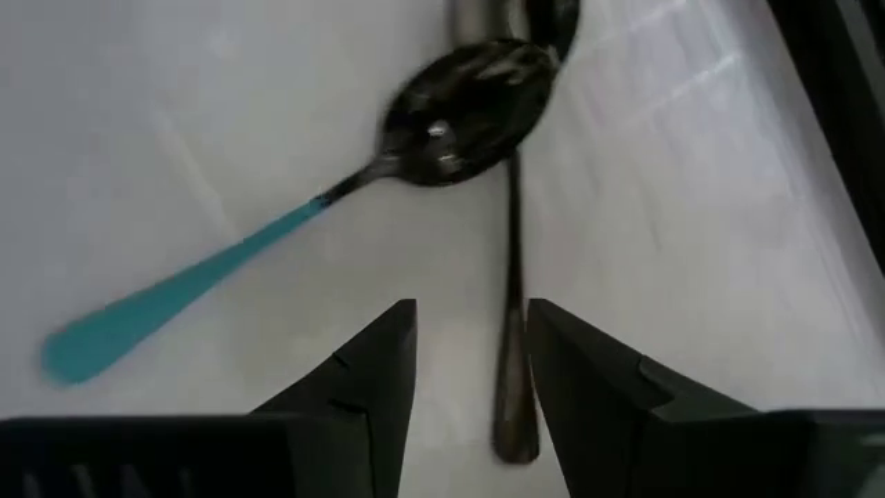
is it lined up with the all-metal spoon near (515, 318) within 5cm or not yes
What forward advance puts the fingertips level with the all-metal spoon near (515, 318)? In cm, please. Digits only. 4.1
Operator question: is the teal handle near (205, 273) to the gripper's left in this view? yes
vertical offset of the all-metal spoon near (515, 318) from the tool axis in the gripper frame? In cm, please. down 2.2
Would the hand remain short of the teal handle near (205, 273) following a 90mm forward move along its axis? no
